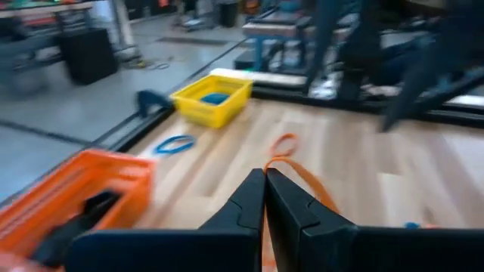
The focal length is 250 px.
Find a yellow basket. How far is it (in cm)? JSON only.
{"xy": [210, 115], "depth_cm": 46.8}
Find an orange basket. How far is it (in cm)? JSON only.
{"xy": [100, 170], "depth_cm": 33.7}
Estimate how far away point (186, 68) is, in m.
3.555
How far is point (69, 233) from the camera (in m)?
0.249
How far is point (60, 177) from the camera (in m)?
0.298
